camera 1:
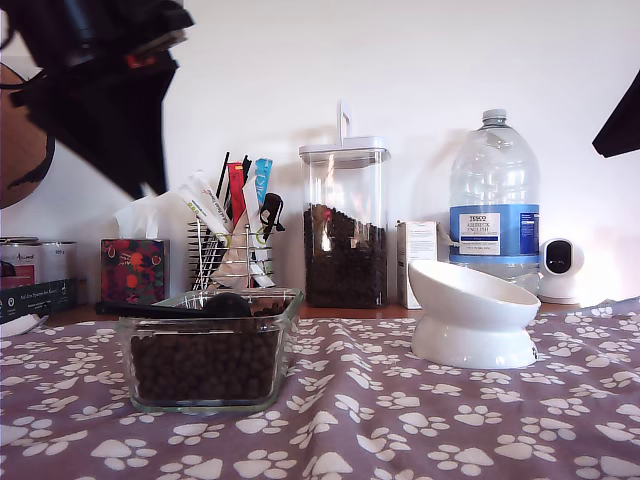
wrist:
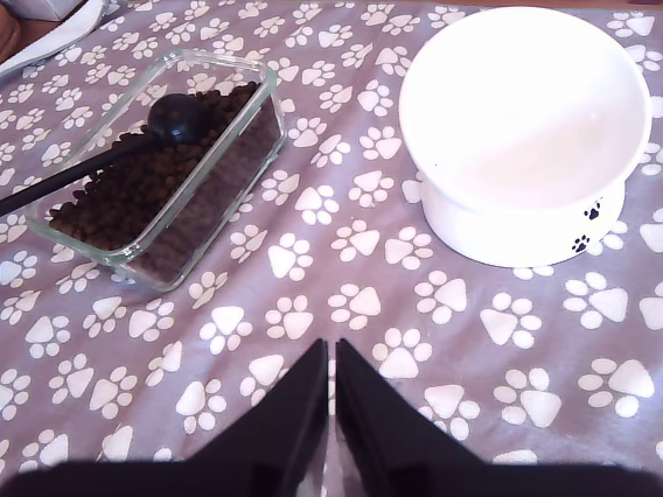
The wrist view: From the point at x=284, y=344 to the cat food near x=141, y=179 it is 17.1 centimetres.
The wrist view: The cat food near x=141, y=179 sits 39.2 centimetres from the camera.
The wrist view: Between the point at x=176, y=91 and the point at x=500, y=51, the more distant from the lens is the point at x=176, y=91.
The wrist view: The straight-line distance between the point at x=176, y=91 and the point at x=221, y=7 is 16.4 centimetres.
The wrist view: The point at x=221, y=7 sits 57.4 centimetres from the camera.
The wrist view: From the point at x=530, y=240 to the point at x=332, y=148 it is 16.5 centimetres.
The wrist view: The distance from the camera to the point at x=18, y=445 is 33.3 centimetres.
